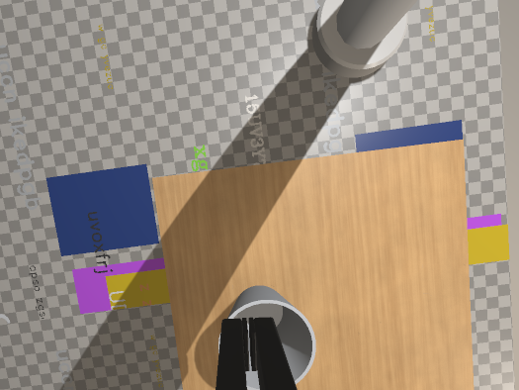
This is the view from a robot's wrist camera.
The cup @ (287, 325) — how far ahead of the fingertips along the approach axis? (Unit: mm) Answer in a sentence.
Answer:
The gripper's remaining advance to be level with the cup @ (287, 325) is 163 millimetres.
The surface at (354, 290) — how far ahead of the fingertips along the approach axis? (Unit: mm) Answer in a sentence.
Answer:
The gripper's remaining advance to be level with the surface at (354, 290) is 186 millimetres.
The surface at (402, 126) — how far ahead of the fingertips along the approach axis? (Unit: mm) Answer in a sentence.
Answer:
The gripper's remaining advance to be level with the surface at (402, 126) is 192 millimetres.
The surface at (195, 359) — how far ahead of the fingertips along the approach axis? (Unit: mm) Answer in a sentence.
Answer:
The gripper's remaining advance to be level with the surface at (195, 359) is 188 millimetres.
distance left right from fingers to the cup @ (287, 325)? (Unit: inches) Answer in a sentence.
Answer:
Laterally, the cup @ (287, 325) lies away from the gripper tips by 2.0 inches to the right.
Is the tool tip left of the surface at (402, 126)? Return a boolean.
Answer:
True
